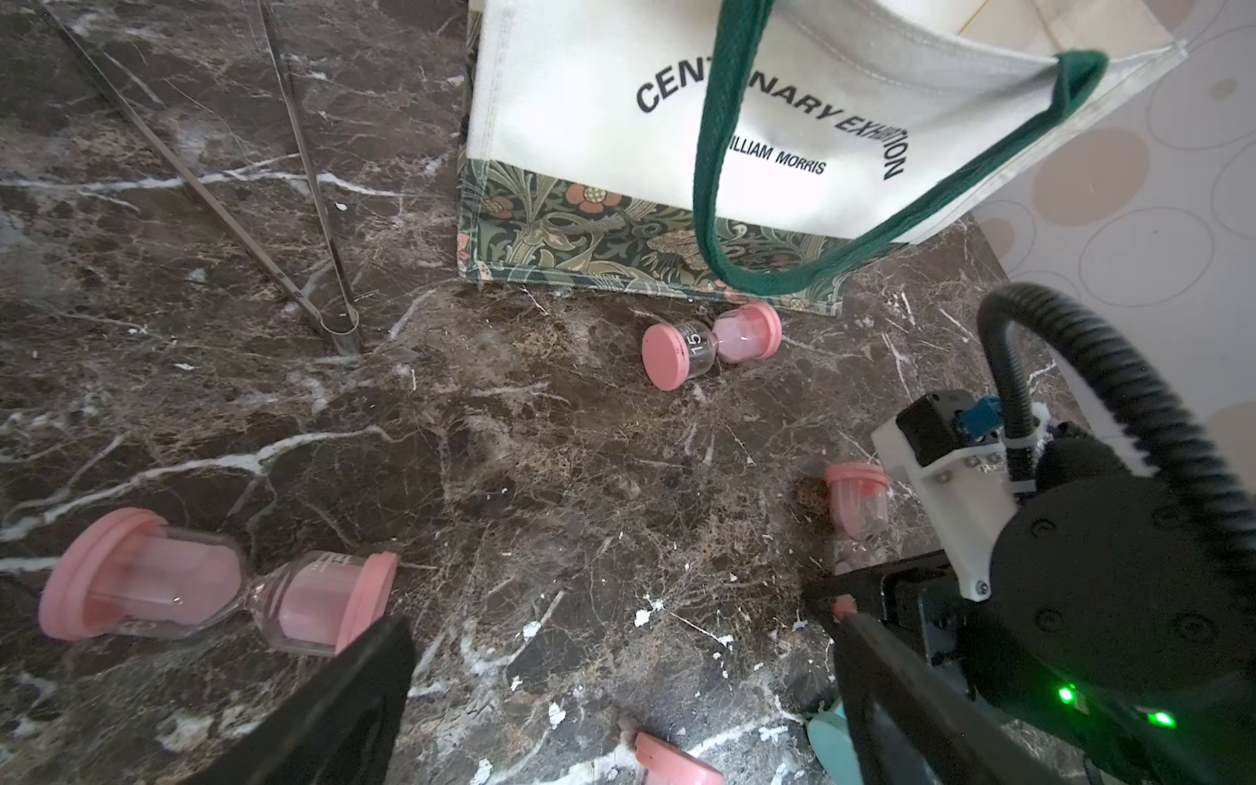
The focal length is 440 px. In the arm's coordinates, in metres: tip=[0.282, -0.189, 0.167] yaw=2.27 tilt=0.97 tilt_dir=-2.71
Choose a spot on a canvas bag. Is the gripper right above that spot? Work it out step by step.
Canvas bag: pixel (891, 96)
Spot straight below the gripper: (512, 628)
Error right in the picture: about 0.120 m
Error up in the picture: about 0.202 m
Picture right, in the arm's axes = (cos(yaw), sin(yaw)) = (cos(2.27), sin(2.27)) = (-0.644, 0.765)
Picture up, in the arm's axes = (-sin(yaw), cos(yaw)) = (-0.765, -0.644)
Move = error right * picture right + error up * picture up = 0.120 * (-0.644, 0.765) + 0.202 * (-0.765, -0.644) = (-0.232, -0.038) m
Target = tip + move = (0.282, -0.189) + (-0.232, -0.038) = (0.050, -0.227) m
Length of the move = sqrt((-0.232)^2 + (-0.038)^2) = 0.235 m
Lined up (within 0.02 m)? 0.235 >= 0.02, so no
